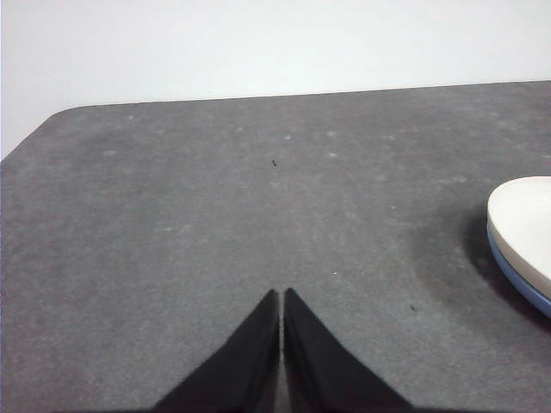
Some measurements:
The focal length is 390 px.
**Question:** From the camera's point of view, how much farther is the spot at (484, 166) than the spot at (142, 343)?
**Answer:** approximately 20.8 centimeters

